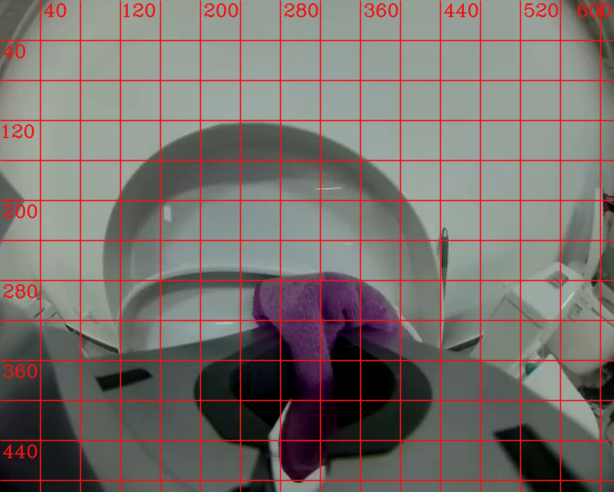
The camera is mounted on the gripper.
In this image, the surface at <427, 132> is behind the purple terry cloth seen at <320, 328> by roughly 27.8 centimeters.
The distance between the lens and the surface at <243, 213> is 16.6 centimeters.
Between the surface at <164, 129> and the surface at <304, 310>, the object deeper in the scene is the surface at <164, 129>.
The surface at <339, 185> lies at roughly 15.5 centimeters from the camera.
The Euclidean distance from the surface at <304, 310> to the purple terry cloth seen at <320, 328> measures 1.3 centimeters.
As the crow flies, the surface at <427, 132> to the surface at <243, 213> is 51.0 centimeters.
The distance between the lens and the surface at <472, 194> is 43.6 centimeters.
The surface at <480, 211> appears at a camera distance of 45.9 centimeters.
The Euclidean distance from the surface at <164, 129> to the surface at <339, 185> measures 47.3 centimeters.
